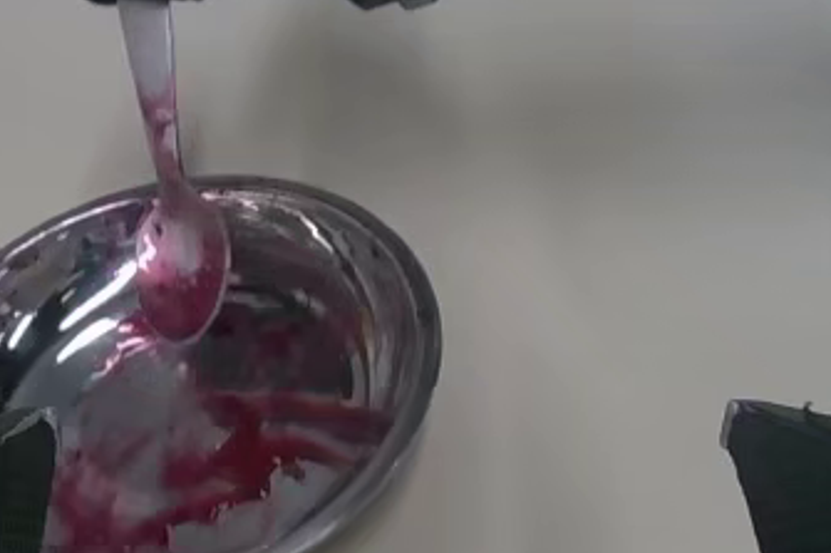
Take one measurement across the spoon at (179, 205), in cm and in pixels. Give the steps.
True size ≈ 8.6 cm
Endpoints: (166, 3), (188, 340)
Apparent size = √((188 - 166)² + (340 - 3)²) = 338 px
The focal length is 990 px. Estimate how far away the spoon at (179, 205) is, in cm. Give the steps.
Distance from the camera = focal length × true size / apparent size = 990 × 8.6 / 338 = 25.2 cm
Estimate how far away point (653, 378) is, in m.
0.241
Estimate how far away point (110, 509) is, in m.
0.234
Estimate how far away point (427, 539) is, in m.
0.221
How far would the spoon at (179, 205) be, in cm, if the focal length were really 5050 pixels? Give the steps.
Distance from the camera = focal length × true size / apparent size = 5050 × 8.6 / 338 = 128.5 cm
